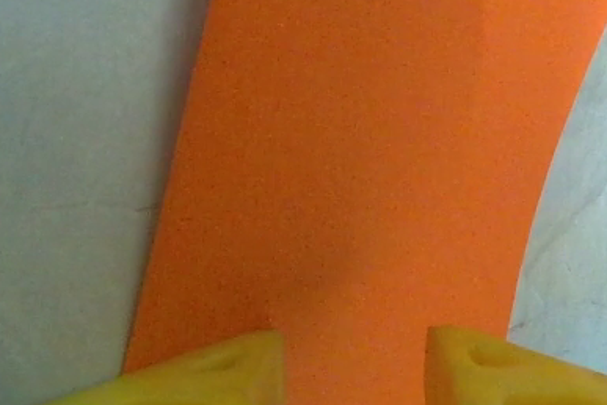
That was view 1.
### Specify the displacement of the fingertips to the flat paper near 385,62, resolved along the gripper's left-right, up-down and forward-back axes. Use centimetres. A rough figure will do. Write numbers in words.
One centimetre right, four centimetres up and two centimetres forward.

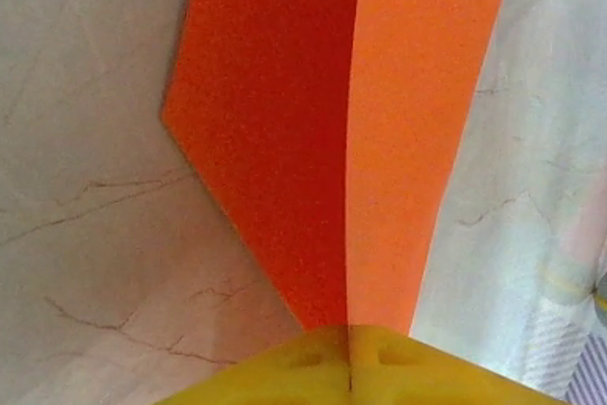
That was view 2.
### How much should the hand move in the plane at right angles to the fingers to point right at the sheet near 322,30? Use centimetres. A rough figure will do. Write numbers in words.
Zero centimetres left and five centimetres up.

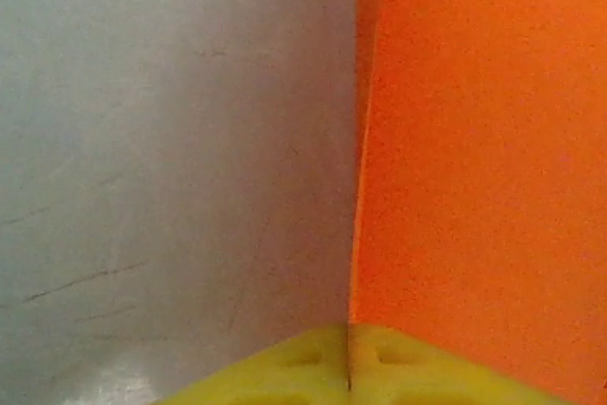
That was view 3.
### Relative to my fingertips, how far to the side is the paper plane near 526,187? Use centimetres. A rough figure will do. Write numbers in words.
Four centimetres right.

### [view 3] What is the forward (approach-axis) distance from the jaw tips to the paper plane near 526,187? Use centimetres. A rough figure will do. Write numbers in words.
Five centimetres.

